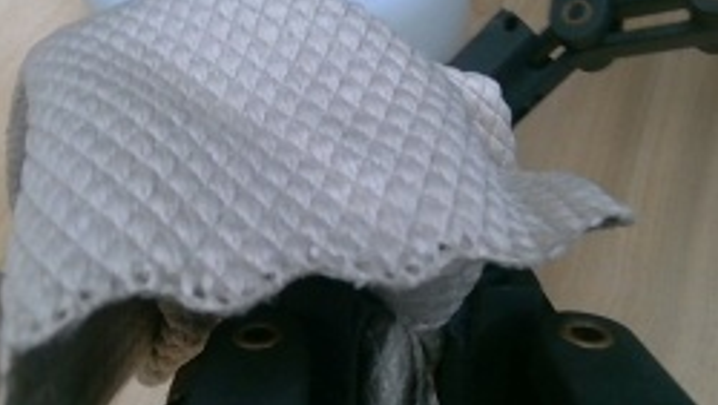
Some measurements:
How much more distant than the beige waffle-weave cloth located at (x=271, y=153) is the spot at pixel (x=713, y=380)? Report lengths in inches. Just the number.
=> 5
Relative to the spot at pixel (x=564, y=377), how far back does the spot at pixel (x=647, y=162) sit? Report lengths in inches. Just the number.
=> 7
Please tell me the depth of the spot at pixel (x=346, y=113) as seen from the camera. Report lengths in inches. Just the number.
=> 3
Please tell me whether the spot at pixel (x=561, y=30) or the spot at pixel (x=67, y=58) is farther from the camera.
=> spot at pixel (x=561, y=30)
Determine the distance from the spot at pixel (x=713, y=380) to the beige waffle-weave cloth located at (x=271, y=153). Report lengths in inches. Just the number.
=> 7
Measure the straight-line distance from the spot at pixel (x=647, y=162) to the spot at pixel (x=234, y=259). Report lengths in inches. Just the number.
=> 8
